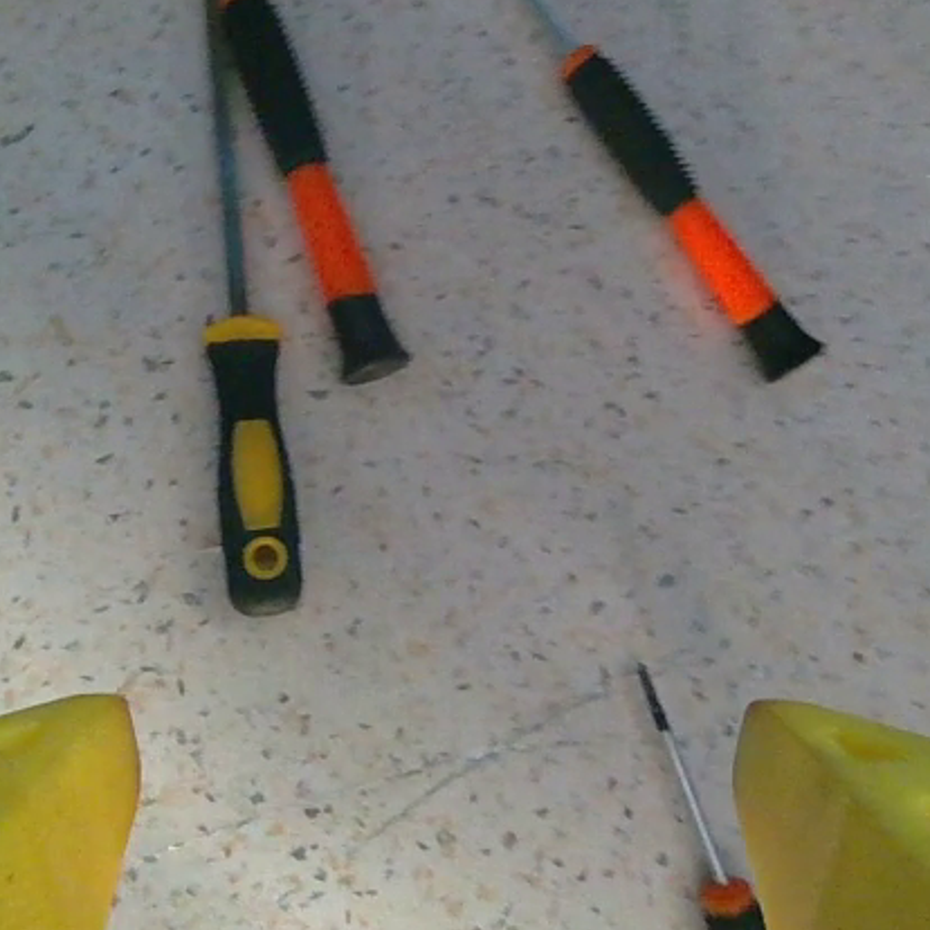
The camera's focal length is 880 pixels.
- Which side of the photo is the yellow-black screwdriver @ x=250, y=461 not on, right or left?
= right
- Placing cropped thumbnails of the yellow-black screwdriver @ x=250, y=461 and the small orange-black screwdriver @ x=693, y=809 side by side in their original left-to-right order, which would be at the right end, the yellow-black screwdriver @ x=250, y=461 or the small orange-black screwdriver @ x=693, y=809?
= the small orange-black screwdriver
